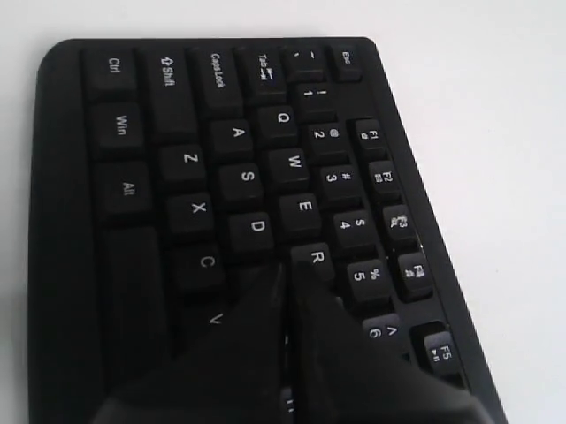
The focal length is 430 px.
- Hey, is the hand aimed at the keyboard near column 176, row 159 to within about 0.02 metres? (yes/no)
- no
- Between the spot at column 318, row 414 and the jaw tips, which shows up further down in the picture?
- the spot at column 318, row 414
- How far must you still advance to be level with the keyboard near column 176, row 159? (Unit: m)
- 0.048 metres
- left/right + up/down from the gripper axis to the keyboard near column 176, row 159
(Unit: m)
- left by 0.038 metres; up by 0.031 metres
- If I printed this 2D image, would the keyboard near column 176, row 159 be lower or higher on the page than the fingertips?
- higher
